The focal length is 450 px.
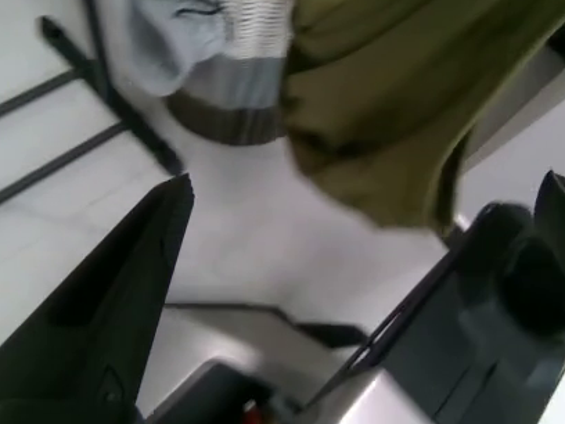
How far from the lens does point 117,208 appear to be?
851 mm

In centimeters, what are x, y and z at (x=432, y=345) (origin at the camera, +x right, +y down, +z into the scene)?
(11.8, 10.5, 34.2)

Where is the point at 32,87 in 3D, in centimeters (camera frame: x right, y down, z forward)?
(-46.9, -23.6, 88.9)

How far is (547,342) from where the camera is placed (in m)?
0.366

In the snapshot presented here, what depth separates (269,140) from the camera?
3.107 feet

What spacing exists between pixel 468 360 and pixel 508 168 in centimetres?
48.6

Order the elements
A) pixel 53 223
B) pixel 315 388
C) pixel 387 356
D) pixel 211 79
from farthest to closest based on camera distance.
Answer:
pixel 53 223
pixel 211 79
pixel 315 388
pixel 387 356

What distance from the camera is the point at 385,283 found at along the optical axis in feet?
3.019

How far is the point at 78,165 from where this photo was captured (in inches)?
33.96

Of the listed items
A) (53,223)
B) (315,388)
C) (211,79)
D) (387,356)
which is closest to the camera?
(387,356)

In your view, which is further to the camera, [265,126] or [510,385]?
[265,126]

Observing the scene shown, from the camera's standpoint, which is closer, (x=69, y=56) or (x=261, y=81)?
(x=261, y=81)

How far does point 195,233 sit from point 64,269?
0.225m

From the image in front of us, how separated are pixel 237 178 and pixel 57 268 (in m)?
0.356

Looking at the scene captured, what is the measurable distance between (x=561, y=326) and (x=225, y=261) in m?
0.618

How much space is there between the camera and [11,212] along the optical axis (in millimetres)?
814

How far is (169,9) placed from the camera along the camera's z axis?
497 millimetres

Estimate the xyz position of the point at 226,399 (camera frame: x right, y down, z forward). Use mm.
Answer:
(-67, 234, 571)

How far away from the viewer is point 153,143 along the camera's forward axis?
0.883 m

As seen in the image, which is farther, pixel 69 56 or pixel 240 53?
pixel 69 56

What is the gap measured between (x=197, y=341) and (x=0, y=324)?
399 mm

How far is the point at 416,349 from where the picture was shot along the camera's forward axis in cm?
33.8

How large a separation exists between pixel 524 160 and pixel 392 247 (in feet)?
1.132
